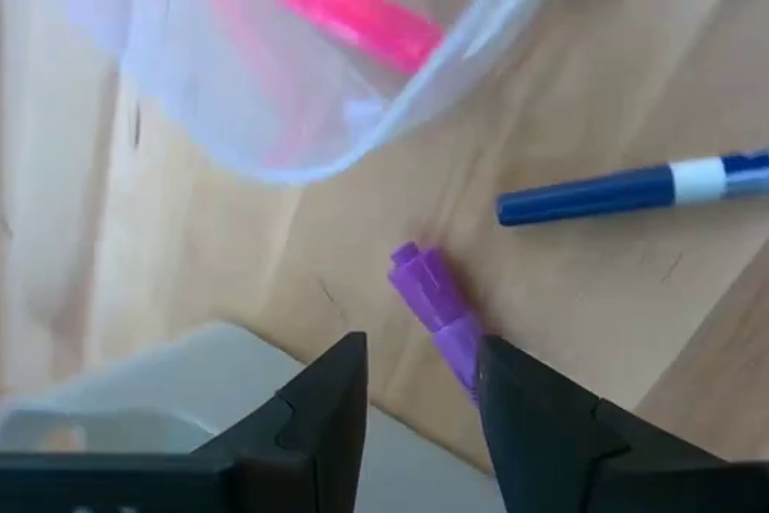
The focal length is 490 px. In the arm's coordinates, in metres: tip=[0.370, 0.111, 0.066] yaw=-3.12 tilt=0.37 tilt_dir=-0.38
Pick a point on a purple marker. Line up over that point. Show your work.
Purple marker: at (420, 277)
Going straight down, the gripper lands at: (475, 299)
Offset right in the image ~ -0.016 m
Offset up in the image ~ 0.008 m
Image right, in the arm's axes = (cos(yaw), sin(yaw)) = (cos(-3.12), sin(-3.12)) = (-1.000, -0.022)
Image up, in the arm's axes = (-sin(yaw), cos(yaw)) = (0.022, -1.000)
Move = offset right * image right + offset up * image up = -0.016 * (-1.000, -0.022) + 0.008 * (0.022, -1.000) = (0.016, -0.008) m
Target = tip + move = (0.370, 0.111) + (0.016, -0.008) = (0.386, 0.103) m
Distance to move = sqrt(0.016**2 + (-0.008)**2) = 0.018 m
Lined up before the move (within 0.02 m)? 0.018 < 0.02, so yes
